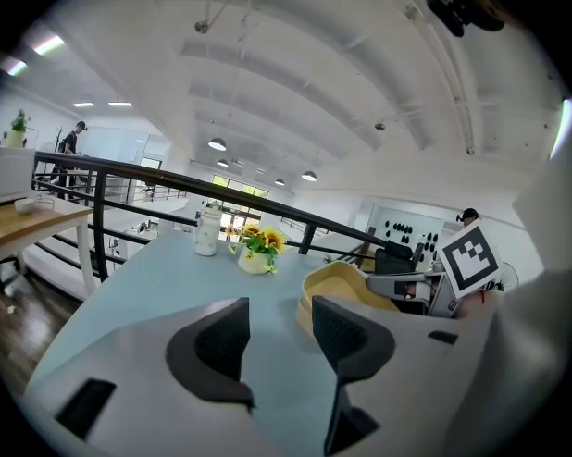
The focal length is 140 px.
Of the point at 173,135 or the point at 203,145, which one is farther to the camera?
the point at 203,145

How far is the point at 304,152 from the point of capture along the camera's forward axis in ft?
15.161

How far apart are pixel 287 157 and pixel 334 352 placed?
581.7 centimetres

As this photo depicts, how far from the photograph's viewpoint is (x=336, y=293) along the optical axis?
0.243 m

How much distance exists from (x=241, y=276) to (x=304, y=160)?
549.5 cm

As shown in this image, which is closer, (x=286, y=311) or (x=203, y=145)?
(x=286, y=311)

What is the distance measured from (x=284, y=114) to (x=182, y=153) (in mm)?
4022

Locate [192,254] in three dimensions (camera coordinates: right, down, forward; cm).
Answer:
(-32.7, 9.3, 43.4)

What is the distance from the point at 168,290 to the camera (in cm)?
24.5

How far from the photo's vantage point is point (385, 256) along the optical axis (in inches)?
54.80

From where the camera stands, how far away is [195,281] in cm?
31.5

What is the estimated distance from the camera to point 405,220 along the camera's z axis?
4093 mm

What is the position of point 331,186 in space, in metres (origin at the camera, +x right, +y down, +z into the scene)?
(1.693, -1.558, 4.953)

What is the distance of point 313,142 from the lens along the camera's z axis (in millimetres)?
4020

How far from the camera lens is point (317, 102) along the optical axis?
2562 mm

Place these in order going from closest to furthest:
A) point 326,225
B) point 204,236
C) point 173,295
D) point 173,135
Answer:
point 173,295 → point 204,236 → point 326,225 → point 173,135

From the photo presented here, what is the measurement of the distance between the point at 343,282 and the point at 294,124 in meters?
4.467

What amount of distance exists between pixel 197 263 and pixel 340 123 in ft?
13.980

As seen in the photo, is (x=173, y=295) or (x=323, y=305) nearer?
(x=323, y=305)

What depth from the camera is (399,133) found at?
8.140 feet

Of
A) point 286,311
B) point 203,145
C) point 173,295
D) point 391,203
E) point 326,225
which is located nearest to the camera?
point 173,295

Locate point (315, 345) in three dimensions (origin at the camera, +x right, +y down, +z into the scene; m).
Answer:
(0.061, 0.240, 0.235)

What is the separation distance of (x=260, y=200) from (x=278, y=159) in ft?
17.414
